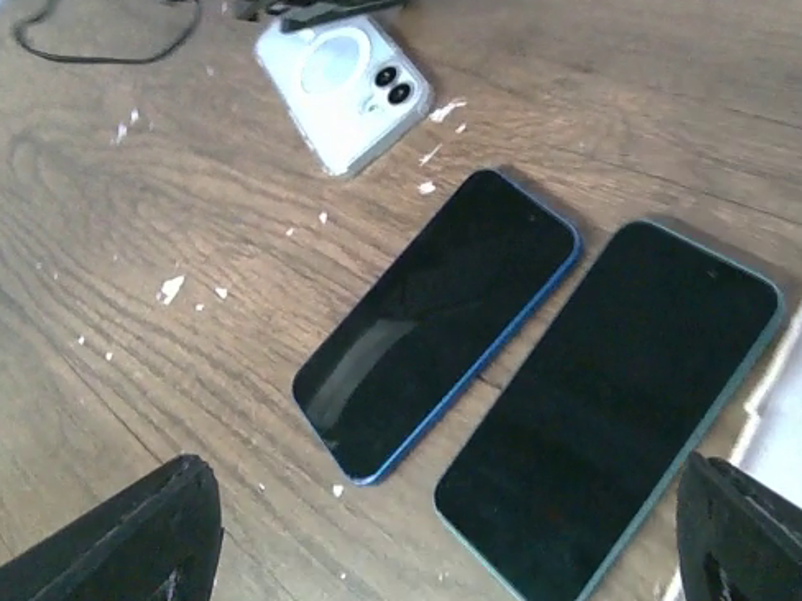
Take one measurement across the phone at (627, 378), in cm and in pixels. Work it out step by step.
Physical size ≈ 14.7 cm
Edge pixels: (491, 570), (716, 254)
Apparent size = √((716 − 491)² + (570 − 254)²) = 388 px
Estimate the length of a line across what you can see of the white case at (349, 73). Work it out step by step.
Physical size ≈ 7.6 cm
Edge pixels: (289, 114), (393, 45)
Apparent size = √((393 − 289)² + (114 − 45)²) = 125 px
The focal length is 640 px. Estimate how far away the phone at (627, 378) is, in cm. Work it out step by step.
Depth = focal length × physical size ÷ apparent size = 640 × 14.7 ÷ 388 = 24.2 cm
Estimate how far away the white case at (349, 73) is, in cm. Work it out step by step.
Depth = focal length × physical size ÷ apparent size = 640 × 7.6 ÷ 125 = 38.9 cm
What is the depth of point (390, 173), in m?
0.344
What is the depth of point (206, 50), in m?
0.468
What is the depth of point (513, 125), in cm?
32.0
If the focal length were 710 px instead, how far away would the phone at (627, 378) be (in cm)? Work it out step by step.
Depth = focal length × physical size ÷ apparent size = 710 × 14.7 ÷ 388 = 26.9 cm
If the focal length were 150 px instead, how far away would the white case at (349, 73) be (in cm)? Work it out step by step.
Depth = focal length × physical size ÷ apparent size = 150 × 7.6 ÷ 125 = 9.1 cm
